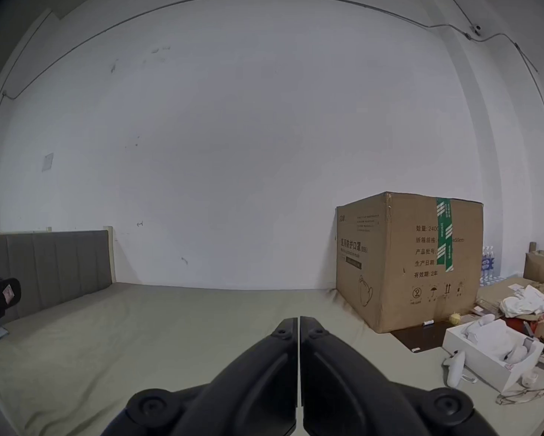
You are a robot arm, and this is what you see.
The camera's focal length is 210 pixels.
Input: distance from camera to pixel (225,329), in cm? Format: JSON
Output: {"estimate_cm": 68.0}
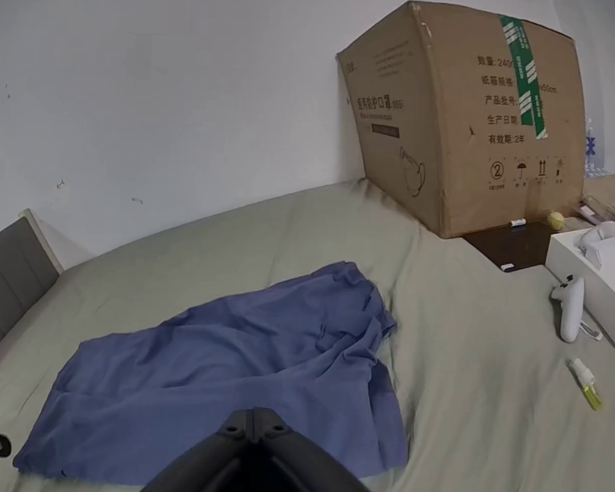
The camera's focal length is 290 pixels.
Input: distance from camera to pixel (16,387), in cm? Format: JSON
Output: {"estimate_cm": 36.6}
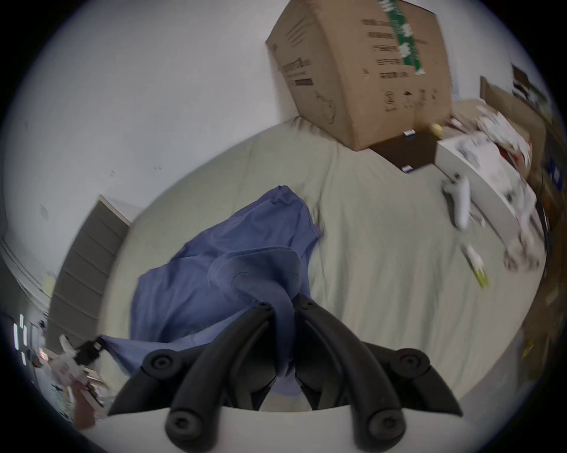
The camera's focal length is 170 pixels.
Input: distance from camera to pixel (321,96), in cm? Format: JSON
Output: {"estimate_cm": 44.1}
